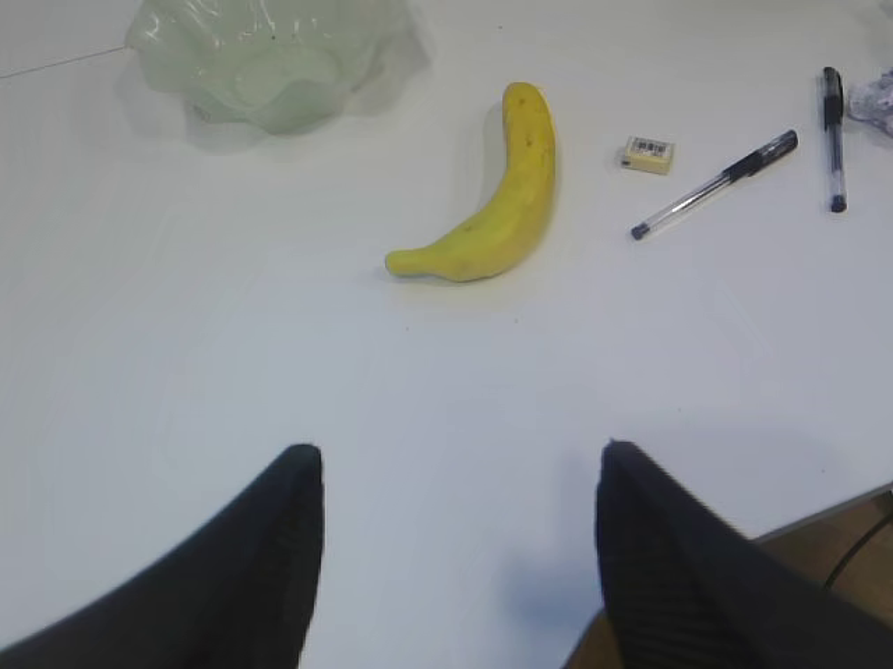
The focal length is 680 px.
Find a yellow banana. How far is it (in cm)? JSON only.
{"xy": [500, 197], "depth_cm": 42.9}
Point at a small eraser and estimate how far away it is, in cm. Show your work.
Location: (649, 154)
Edges: (624, 150), (672, 160)
Size in the image = sqrt((672 - 624)**2 + (160 - 150)**2) = 49 px
Real size ~ 3.3 cm
Depth = focal length * real size / size in the image = 680 * 3.3 / 49 = 45.8 cm
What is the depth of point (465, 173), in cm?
49.4
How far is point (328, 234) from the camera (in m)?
0.467
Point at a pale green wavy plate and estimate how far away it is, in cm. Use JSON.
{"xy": [175, 49], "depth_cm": 58.9}
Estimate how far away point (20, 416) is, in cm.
39.7
